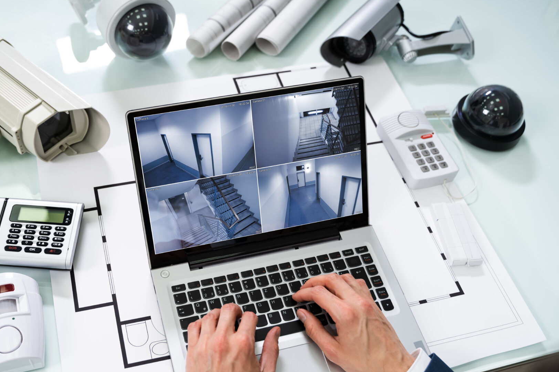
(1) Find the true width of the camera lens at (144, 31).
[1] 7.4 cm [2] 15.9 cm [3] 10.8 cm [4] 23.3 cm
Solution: 3
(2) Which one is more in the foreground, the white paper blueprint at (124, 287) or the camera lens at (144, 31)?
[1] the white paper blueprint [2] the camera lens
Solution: 1
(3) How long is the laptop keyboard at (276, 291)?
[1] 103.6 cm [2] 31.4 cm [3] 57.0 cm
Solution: 2
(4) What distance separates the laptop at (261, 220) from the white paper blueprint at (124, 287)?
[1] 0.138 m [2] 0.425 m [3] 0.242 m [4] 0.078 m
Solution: 3
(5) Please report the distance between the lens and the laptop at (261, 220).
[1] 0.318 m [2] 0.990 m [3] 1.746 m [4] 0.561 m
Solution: 2
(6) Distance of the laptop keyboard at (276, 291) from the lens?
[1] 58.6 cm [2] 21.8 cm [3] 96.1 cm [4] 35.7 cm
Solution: 3
